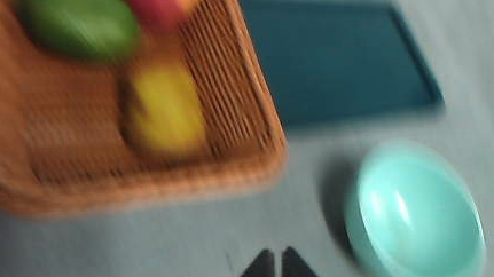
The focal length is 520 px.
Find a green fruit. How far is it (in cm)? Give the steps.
Location: (79, 18)
Opposite edges: (16, 3), (139, 35)
Apparent size = √((139 − 16)² + (35 − 3)²) = 127 px
True size ≈ 8.7 cm
Distance = focal length × true size ÷ apparent size = 520 × 8.7 ÷ 127 = 35.6 cm
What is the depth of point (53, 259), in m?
0.332
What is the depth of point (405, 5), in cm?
64.7
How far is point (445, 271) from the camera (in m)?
0.422
